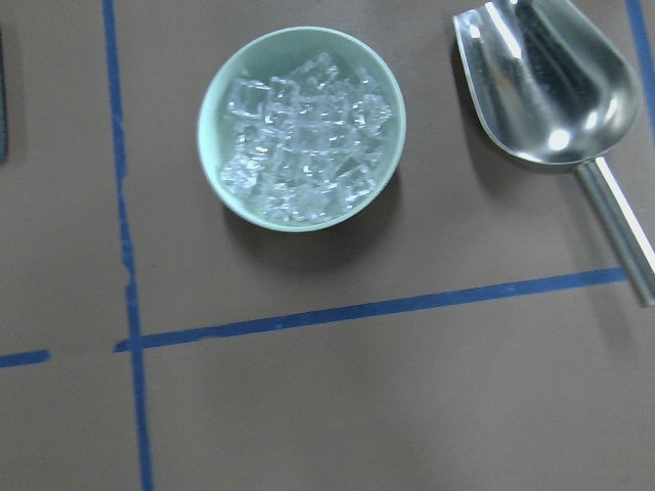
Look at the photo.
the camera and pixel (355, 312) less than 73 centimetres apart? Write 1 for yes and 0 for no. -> 1
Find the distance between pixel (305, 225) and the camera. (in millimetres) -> Around 307 millimetres
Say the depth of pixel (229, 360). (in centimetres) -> Around 35.8 centimetres
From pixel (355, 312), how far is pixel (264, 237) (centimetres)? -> Around 8.9 centimetres
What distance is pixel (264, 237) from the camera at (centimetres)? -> Around 36.2 centimetres
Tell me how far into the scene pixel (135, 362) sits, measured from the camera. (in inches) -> Around 14.4 inches
